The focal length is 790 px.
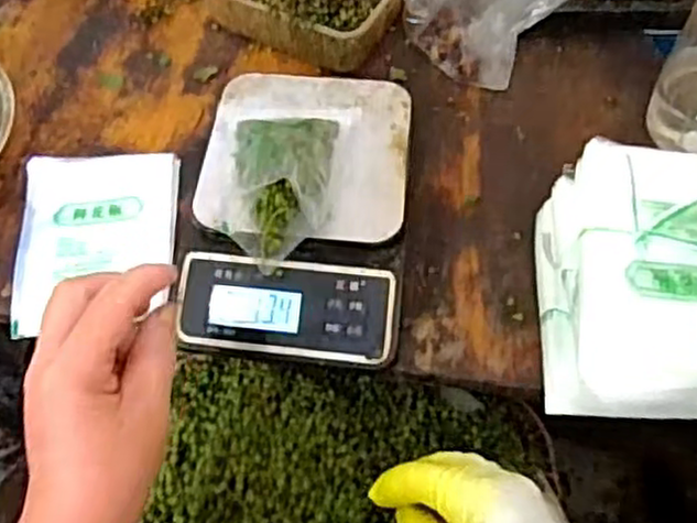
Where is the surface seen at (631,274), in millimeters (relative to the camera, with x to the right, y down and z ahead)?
(166, 5, 475)

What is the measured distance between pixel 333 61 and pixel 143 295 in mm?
320

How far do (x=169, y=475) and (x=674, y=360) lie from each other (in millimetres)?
326

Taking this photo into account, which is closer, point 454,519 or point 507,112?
point 454,519

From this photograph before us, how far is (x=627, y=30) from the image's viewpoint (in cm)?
67.5

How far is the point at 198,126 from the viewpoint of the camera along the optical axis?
25.04 inches

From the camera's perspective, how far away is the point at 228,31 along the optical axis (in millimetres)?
676

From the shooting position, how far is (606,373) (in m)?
0.476

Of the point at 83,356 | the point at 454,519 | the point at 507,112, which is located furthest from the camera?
the point at 507,112

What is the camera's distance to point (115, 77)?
26.22 inches

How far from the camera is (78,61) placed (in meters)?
0.677

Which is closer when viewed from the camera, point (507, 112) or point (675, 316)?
point (675, 316)

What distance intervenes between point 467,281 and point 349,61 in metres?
0.214

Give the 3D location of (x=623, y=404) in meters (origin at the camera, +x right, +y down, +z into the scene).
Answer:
(0.160, 0.079, 0.482)

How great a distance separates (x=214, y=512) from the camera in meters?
0.544

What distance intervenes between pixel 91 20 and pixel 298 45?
8.27 inches

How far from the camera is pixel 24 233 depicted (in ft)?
1.926

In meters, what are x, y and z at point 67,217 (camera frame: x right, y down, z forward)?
(-0.213, -0.036, 0.593)

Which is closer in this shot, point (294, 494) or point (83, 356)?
point (83, 356)

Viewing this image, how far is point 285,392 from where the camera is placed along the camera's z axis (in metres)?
0.560

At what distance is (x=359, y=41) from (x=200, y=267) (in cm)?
24.0

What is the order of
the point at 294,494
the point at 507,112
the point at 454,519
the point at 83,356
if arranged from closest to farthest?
the point at 83,356
the point at 454,519
the point at 294,494
the point at 507,112

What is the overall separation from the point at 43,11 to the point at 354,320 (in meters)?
0.436
